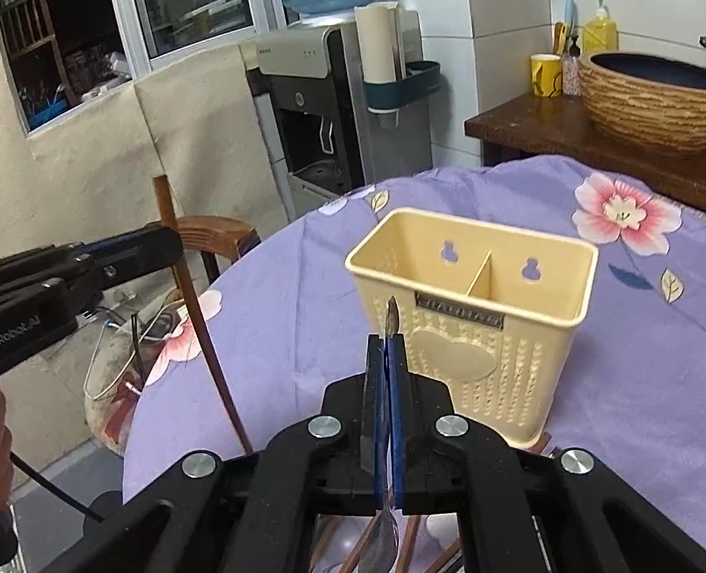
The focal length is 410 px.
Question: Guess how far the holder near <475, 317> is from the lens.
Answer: 21.1 cm

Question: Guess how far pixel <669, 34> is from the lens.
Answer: 63.1 cm

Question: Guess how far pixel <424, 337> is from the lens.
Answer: 24.9 cm

